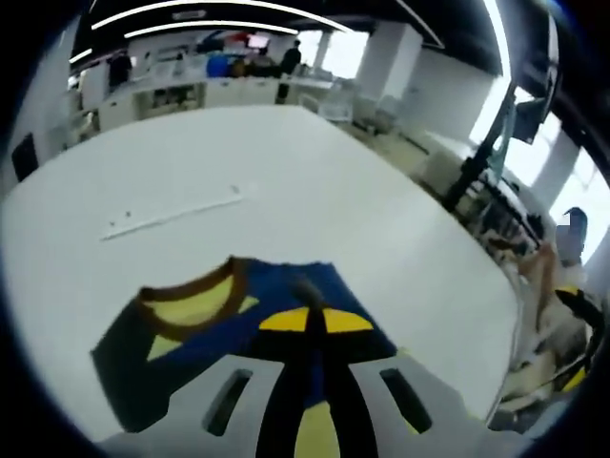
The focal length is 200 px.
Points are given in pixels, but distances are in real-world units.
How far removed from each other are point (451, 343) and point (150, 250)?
446mm

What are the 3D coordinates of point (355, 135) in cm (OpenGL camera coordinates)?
(70.5, 149.2, -318.0)

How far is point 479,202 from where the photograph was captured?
5.227ft

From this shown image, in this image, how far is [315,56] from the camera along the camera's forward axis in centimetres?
433.7

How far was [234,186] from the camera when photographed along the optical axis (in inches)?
13.29

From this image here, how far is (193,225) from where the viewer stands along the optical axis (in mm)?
257

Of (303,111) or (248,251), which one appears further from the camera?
(303,111)

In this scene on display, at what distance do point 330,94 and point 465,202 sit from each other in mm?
2285

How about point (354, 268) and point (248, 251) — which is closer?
point (248, 251)

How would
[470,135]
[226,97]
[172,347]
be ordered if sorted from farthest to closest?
[470,135] > [226,97] > [172,347]

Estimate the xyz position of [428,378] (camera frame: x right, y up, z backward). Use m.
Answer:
(0.039, -0.052, -0.045)

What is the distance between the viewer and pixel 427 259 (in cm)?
32.5

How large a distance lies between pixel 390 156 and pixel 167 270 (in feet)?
10.52

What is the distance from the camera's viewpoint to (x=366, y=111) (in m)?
2.94

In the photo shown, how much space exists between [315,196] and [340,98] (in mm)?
1941

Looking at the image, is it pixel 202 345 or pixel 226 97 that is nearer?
pixel 202 345

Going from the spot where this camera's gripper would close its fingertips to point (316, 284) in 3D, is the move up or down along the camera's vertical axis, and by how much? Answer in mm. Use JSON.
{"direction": "down", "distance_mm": 23}

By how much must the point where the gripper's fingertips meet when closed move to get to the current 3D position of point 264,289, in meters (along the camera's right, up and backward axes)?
(-0.053, -0.024, -0.092)

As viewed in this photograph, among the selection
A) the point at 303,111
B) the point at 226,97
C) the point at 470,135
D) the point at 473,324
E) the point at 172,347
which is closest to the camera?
the point at 172,347

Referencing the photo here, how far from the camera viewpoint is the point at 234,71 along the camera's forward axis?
152.1cm

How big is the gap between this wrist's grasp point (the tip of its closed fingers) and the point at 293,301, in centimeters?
10.0

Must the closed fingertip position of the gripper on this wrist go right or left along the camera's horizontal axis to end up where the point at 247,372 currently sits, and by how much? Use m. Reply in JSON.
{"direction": "left", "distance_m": 0.020}

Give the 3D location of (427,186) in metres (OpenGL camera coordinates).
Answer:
(1.578, 0.514, -2.463)

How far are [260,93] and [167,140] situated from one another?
1.80 meters

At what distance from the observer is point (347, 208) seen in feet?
1.21

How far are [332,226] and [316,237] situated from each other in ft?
0.12

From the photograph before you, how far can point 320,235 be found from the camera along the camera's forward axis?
0.30 metres
